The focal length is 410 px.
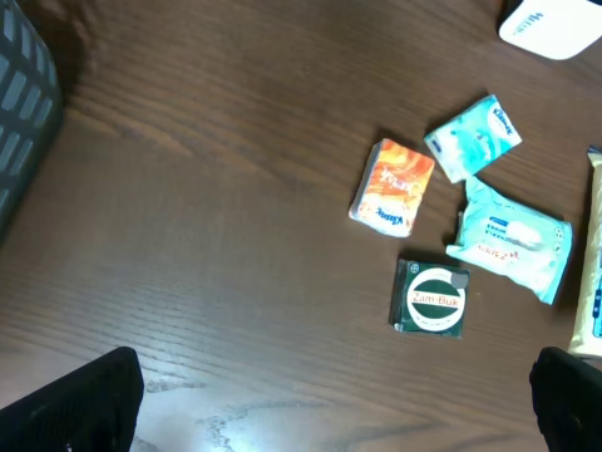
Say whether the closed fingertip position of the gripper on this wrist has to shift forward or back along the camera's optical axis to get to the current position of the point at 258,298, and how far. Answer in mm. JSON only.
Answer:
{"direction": "forward", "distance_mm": 260}

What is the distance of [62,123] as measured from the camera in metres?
0.34

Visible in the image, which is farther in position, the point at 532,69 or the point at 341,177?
the point at 532,69

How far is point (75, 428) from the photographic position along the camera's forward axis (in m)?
0.08

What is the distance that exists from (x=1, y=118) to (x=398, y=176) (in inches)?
10.86

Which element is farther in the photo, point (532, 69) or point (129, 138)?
point (532, 69)

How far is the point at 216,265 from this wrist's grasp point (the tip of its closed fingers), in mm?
267

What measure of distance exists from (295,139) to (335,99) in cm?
5.3

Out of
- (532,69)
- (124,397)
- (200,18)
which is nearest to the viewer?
(124,397)

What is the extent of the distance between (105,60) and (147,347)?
0.24 m

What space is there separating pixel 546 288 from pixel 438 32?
0.27m

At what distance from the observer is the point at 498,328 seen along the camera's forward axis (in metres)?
0.39

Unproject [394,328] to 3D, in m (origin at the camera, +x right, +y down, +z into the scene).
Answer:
(0.087, 0.095, 0.371)

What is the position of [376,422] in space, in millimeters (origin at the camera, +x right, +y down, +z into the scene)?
(70, 180, 367)

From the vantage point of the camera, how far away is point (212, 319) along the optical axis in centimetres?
34.9

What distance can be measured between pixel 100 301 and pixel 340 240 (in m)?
0.20

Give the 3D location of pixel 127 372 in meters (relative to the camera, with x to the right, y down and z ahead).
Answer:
(-0.040, 0.034, 0.097)

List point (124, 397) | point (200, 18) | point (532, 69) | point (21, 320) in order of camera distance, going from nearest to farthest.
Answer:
point (124, 397), point (21, 320), point (200, 18), point (532, 69)

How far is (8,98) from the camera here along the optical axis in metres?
0.25

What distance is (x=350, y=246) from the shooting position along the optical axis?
1.206ft

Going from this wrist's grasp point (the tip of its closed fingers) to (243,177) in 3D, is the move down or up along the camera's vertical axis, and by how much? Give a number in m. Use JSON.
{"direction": "up", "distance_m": 0.075}

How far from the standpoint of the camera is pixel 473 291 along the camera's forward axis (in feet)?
1.26

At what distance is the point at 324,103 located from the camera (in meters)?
0.37

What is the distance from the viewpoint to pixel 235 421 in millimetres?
349

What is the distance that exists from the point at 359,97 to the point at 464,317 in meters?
0.23

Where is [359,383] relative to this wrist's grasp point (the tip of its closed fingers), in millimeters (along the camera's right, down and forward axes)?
(47, 109, 271)

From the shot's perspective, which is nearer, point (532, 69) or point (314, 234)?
point (314, 234)
